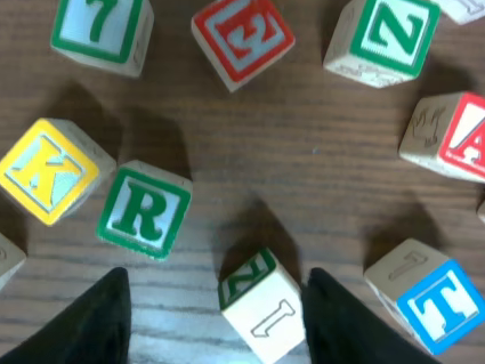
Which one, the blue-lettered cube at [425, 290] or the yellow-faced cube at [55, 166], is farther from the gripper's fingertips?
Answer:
the blue-lettered cube
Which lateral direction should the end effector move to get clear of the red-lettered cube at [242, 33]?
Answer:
left
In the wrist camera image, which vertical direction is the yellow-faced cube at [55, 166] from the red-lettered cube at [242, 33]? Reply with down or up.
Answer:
down
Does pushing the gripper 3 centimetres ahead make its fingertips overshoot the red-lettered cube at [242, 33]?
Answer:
nope
